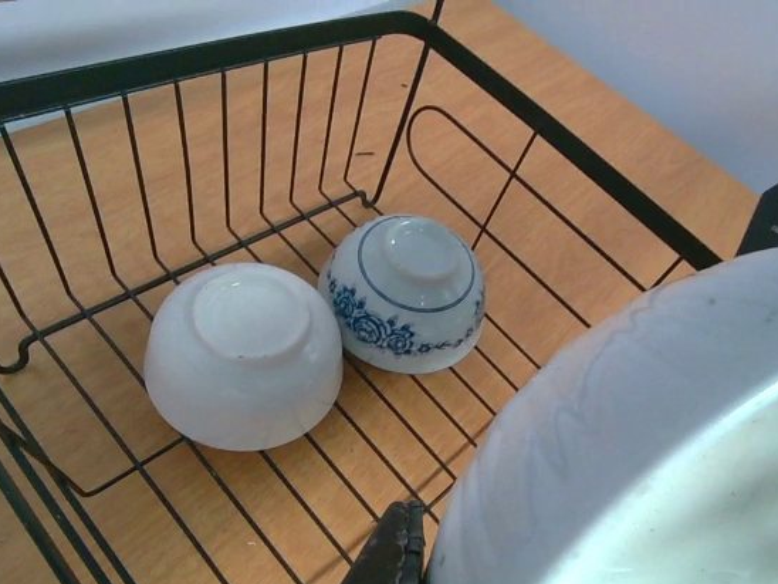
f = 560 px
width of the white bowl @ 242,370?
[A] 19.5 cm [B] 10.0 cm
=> [B]
